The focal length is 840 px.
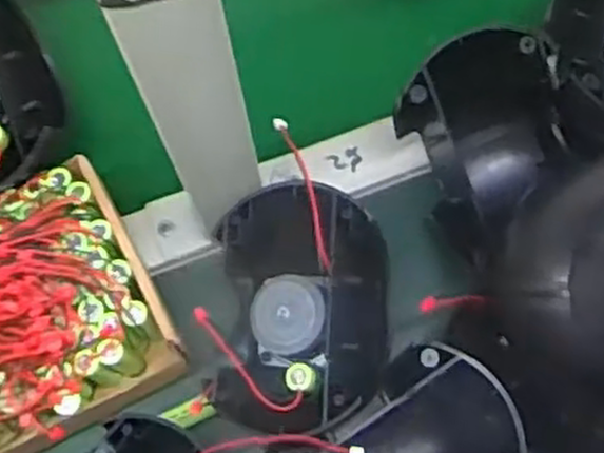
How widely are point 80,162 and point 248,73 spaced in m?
0.20

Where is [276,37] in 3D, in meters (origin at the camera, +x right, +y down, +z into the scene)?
(-0.019, -0.141, 0.638)

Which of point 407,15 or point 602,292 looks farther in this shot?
point 407,15

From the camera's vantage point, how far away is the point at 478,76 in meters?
0.47

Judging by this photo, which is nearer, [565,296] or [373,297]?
[565,296]

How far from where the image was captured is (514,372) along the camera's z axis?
1.477 feet

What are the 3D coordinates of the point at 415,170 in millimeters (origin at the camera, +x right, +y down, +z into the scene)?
(72, -35, 527)

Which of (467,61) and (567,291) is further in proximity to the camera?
(467,61)

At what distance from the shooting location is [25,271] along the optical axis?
0.45 meters

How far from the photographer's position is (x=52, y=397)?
17.24 inches

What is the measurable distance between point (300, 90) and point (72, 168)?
0.704 ft

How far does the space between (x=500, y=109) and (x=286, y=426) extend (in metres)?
0.22

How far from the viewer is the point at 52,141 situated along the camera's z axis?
48.4cm

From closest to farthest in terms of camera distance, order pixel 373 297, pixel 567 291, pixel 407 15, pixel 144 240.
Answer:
1. pixel 567 291
2. pixel 373 297
3. pixel 144 240
4. pixel 407 15

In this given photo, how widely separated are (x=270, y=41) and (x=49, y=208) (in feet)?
0.79

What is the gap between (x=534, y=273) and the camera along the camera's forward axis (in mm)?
424

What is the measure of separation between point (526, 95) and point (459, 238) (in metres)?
0.09

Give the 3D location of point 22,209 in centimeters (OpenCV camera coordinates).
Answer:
(-15.6, -0.9, 47.4)

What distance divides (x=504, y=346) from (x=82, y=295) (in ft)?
0.77

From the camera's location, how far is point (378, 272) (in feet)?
1.47

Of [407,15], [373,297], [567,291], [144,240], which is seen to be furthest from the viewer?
[407,15]

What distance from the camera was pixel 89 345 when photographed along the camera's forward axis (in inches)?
17.74

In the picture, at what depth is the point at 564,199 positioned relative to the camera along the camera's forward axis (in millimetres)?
417
